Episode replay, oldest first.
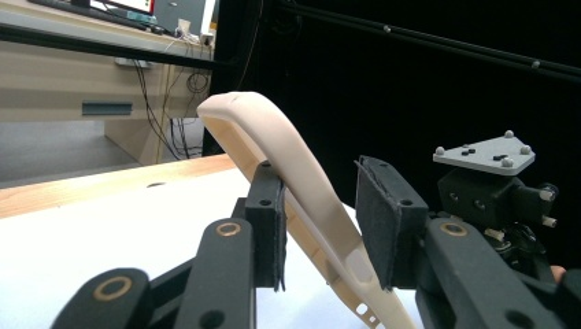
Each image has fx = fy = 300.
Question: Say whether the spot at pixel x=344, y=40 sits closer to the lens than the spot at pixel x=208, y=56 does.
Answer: yes

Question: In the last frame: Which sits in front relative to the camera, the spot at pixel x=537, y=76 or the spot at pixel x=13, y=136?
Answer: the spot at pixel x=537, y=76

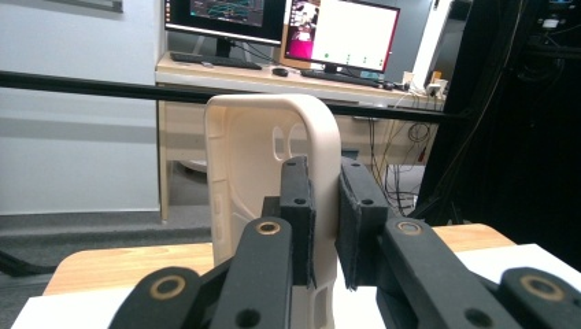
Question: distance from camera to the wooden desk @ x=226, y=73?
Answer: 1.30 m

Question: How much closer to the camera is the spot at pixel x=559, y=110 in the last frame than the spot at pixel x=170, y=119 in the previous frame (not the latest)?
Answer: 0.47 m

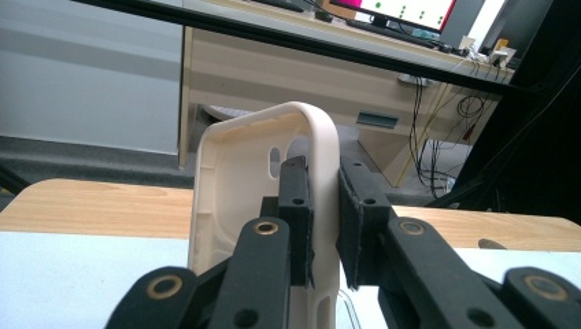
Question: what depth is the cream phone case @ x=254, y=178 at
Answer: 0.14 m

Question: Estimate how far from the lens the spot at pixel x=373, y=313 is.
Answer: 0.24 m

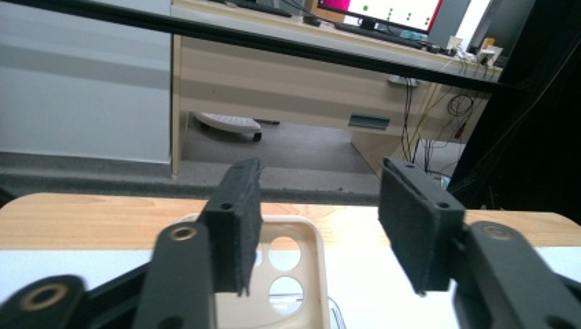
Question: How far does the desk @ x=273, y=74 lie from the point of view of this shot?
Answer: 1.25 m

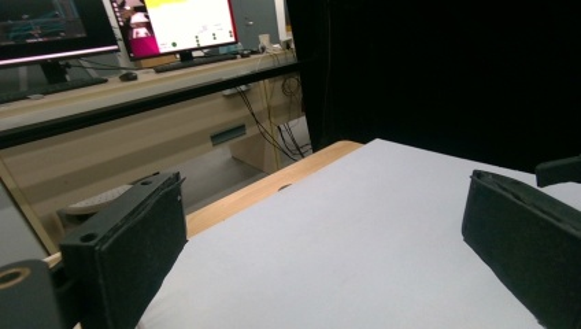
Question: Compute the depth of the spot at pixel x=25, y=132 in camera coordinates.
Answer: 0.84 m

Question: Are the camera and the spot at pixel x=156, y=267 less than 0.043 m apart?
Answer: no

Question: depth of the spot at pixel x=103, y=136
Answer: 1.24 m

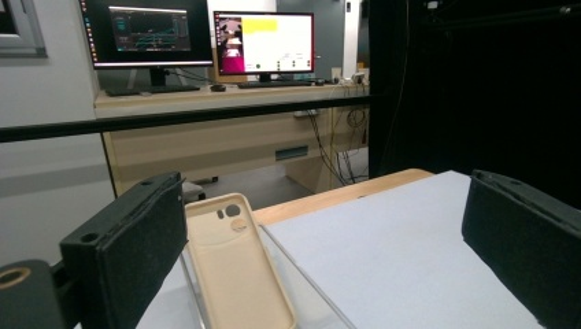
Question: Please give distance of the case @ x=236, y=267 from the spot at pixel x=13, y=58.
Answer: 1.25 m

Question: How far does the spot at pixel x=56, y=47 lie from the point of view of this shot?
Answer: 1.08 m

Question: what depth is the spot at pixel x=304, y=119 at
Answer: 1.71 m

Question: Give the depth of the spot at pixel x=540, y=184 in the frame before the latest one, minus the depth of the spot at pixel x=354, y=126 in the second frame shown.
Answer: -1.25 m

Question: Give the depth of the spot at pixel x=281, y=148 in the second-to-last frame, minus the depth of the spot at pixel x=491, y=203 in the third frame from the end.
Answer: 0.55 m

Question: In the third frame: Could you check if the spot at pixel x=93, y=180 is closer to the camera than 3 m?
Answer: yes

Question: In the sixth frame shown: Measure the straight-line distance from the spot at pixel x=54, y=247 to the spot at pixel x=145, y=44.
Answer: 1.06 m

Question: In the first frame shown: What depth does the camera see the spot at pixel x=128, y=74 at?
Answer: 1.37 m

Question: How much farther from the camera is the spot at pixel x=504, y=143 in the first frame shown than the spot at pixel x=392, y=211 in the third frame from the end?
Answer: 0.12 m

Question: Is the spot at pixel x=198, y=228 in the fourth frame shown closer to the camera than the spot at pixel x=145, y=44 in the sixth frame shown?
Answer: yes

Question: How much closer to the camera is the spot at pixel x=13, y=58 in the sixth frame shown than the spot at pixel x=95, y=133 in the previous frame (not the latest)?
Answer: 0.19 m

